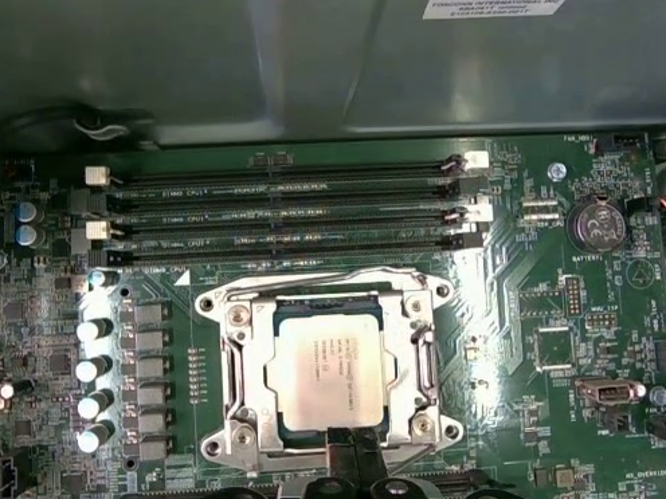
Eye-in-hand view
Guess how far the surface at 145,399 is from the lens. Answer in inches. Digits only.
7.8

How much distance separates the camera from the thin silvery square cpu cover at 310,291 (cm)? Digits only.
21.0

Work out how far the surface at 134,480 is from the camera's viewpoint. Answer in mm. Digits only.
203

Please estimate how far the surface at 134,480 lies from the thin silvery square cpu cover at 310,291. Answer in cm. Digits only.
9.9

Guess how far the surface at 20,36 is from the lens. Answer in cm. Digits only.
12.1

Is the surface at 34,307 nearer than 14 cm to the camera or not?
No.

